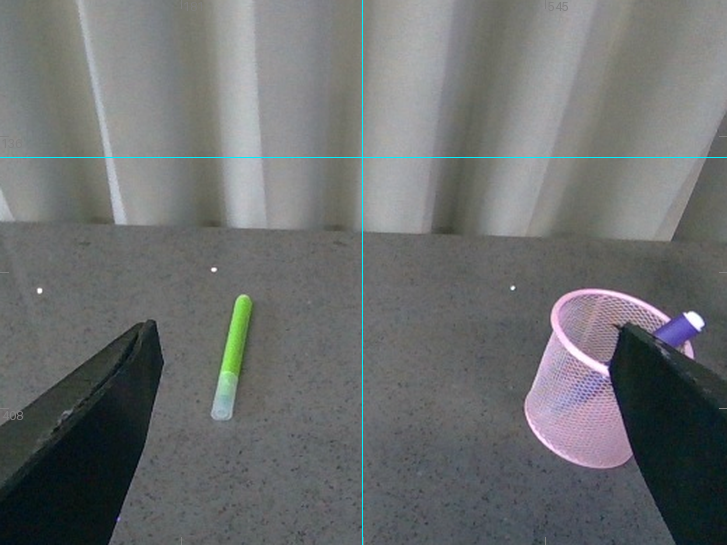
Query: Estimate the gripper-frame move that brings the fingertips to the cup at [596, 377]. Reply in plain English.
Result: The move is 0.16 m to the right, 0.19 m down and 0.18 m forward.
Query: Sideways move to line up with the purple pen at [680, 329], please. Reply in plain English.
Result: About 0.22 m to the right.
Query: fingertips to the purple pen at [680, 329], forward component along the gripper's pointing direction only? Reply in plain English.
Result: The purple pen at [680, 329] is 0.20 m ahead.
